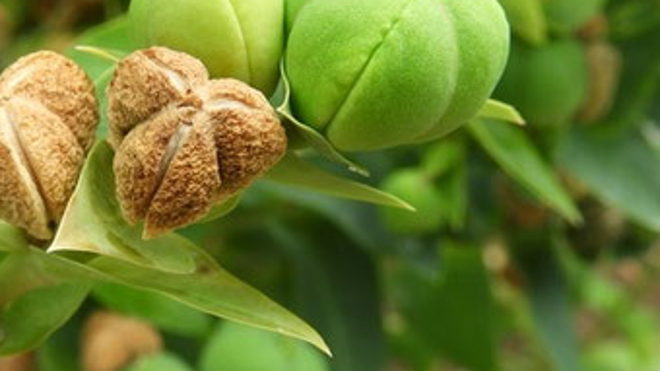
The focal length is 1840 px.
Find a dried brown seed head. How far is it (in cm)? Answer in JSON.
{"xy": [189, 146], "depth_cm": 13.1}
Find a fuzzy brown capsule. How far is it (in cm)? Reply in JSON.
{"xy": [18, 138], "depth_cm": 13.6}
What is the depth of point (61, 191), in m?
0.14
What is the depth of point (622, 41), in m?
0.25
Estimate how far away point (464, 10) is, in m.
0.13
